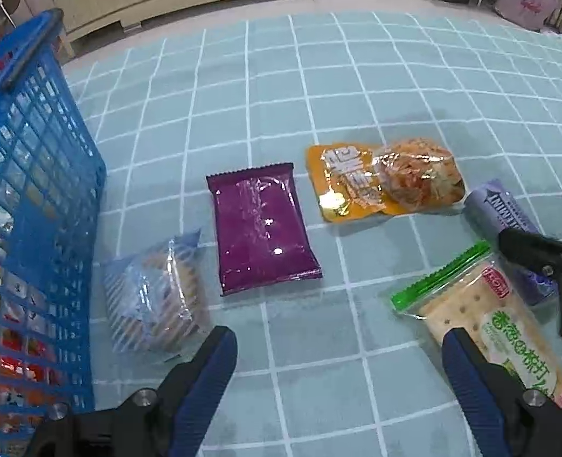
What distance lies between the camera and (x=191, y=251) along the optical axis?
17.2cm

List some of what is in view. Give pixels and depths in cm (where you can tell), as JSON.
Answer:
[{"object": "teal checked cloth", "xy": [439, 68], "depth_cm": 24.7}, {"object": "green-topped cracker bag", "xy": [487, 327], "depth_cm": 13.5}, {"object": "purple packet", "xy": [262, 227], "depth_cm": 17.9}, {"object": "clear biscuit pack", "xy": [153, 295]}, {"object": "orange pouch", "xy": [386, 179], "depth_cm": 18.5}, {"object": "pink bag", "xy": [528, 4], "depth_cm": 95.7}]

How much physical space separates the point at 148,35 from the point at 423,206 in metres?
1.422

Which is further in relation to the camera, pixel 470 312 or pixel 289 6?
pixel 289 6

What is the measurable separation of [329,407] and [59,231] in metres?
0.167

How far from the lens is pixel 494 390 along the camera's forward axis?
0.064 metres

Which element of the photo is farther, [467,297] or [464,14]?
[464,14]

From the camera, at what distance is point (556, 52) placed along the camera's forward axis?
274mm

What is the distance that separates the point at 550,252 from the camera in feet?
0.354

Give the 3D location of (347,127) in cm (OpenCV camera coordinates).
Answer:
(4.4, -7.0, 21.9)

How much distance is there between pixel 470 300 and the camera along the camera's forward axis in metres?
0.143

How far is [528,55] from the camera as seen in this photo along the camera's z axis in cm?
26.5

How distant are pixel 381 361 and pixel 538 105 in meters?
0.275

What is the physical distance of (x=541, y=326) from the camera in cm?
14.0

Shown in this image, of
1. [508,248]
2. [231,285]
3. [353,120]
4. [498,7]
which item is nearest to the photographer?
[508,248]

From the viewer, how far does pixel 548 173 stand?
18.8 centimetres

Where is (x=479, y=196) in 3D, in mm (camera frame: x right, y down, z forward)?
(114, -20, 167)

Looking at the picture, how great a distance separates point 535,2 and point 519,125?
1.558 m
